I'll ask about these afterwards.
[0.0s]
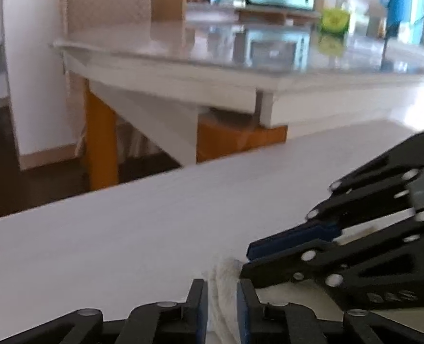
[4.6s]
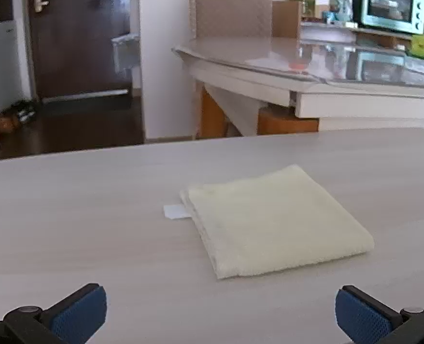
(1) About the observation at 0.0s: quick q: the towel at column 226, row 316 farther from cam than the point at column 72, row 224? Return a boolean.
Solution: False
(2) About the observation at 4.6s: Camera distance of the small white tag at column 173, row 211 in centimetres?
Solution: 36.5 centimeters.
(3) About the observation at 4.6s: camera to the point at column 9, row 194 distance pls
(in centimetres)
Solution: 39.6 centimeters.
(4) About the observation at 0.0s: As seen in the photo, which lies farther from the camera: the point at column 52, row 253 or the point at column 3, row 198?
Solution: The point at column 3, row 198.
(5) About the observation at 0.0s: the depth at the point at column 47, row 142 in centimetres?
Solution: 178.0 centimeters.
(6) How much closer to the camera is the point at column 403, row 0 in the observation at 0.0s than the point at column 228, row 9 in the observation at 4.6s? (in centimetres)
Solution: 80.0 centimeters.
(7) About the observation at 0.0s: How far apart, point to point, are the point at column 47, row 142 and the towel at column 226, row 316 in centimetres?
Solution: 184.1 centimeters.
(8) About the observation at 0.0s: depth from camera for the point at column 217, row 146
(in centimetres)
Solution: 44.7 centimeters.
